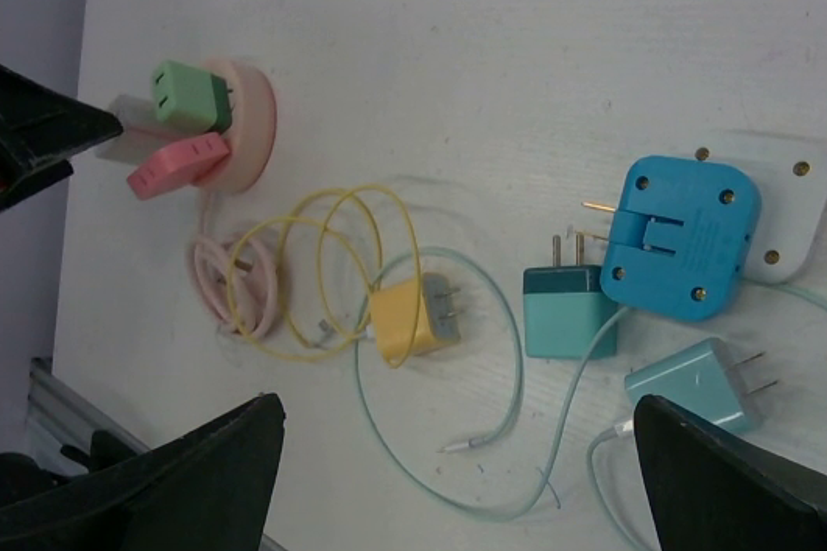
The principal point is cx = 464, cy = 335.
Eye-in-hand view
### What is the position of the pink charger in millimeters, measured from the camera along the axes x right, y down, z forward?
(-188, -122, 418)

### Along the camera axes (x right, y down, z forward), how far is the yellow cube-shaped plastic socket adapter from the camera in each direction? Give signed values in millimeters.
(-41, -17, 350)

